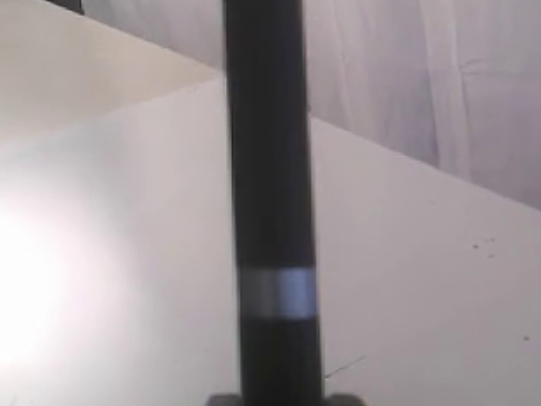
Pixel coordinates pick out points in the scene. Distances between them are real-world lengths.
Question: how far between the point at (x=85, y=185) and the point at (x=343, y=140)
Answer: 28.8 cm.

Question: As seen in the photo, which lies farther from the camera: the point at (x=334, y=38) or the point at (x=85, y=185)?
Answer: The point at (x=334, y=38).

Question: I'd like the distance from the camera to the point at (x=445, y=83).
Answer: 94.9 cm.

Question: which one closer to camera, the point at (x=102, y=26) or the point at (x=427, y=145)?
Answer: The point at (x=427, y=145).

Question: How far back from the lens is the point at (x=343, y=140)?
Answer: 93.7 cm.

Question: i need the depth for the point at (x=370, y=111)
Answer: 111.5 cm.

